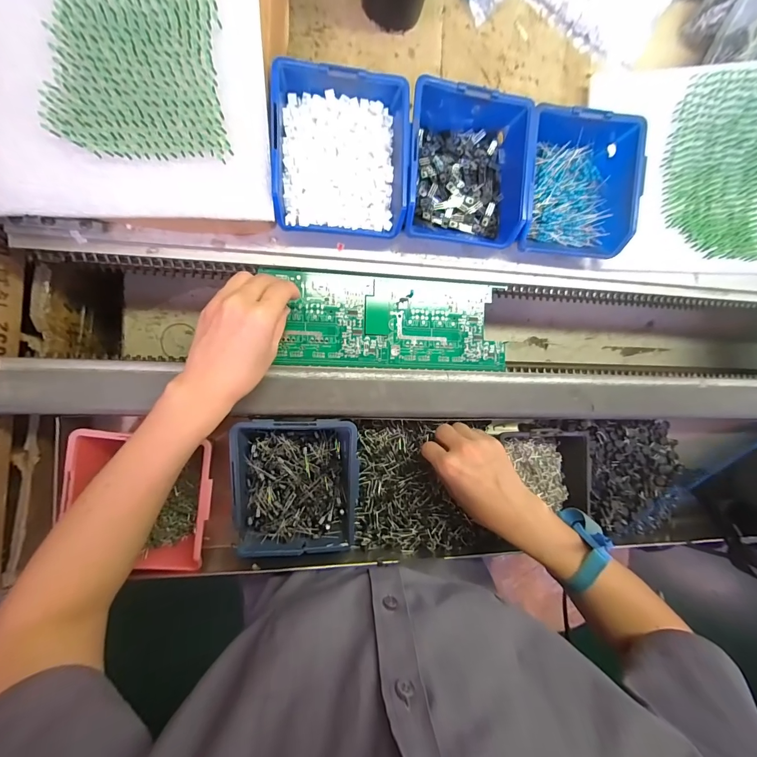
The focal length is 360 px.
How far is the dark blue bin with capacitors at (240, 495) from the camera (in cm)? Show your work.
Opposite edges: (293, 420), (293, 556)
Actual size ≈ 13.9 cm
Apparent size = 556 - 420 = 136 px
Distance from the camera = focal length · actual size / apparent size = 360 · 13.9 / 136 = 36.8 cm
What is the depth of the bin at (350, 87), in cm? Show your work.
Opposite edges: (339, 65), (339, 234)
Actual size ≈ 15.4 cm
Apparent size = 234 - 65 = 169 px
Distance from the camera = focal length · actual size / apparent size = 360 · 15.4 / 169 = 32.8 cm
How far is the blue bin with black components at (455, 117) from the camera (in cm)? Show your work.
Opposite edges: (477, 86), (462, 244)
Actual size ≈ 15.5 cm
Apparent size = √((477 - 462)² + (244 - 86)²) = 159 px
Distance from the camera = focal length · actual size / apparent size = 360 · 15.5 / 159 = 35.1 cm
